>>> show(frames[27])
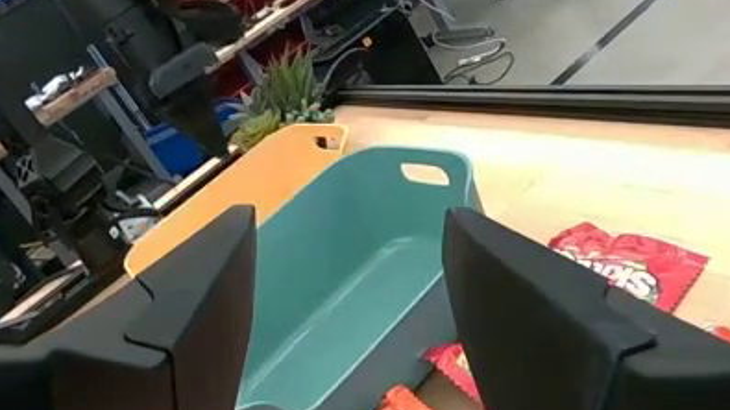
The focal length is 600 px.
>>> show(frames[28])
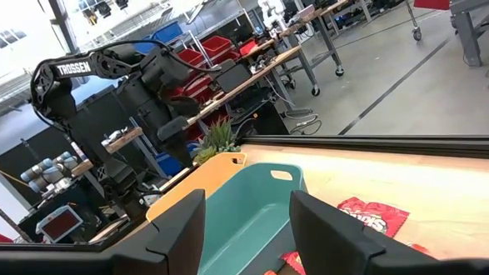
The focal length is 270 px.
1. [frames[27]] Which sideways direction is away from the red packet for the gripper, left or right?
left
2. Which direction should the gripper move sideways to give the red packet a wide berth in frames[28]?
left
